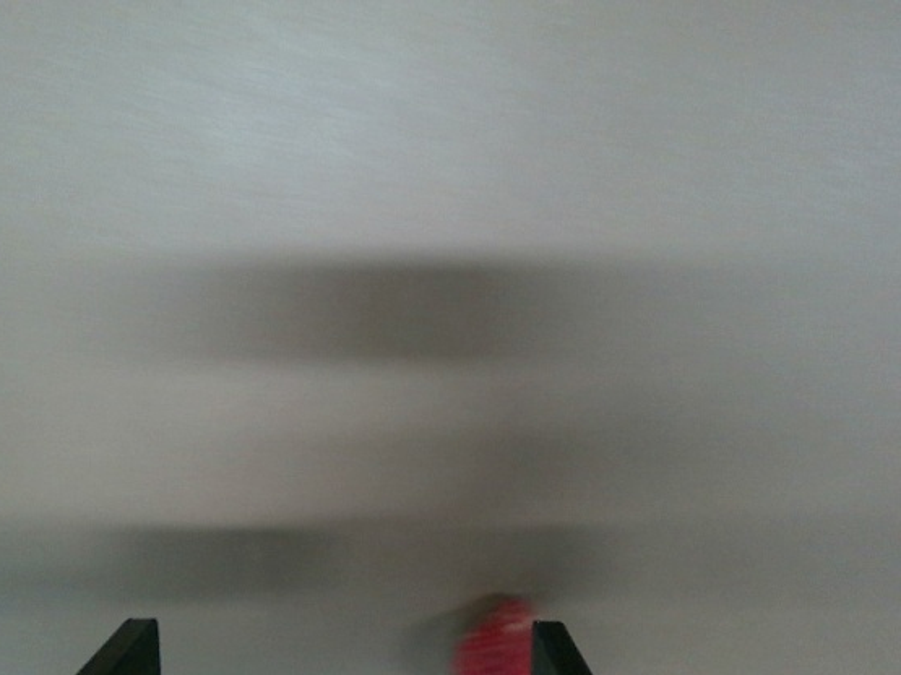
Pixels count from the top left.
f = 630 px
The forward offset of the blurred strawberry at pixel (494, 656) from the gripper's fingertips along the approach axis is 3.9 centimeters.
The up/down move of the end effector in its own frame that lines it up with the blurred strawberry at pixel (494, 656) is 2.6 centimeters down.
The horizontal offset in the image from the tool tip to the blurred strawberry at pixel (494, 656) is 4.5 centimeters to the right.
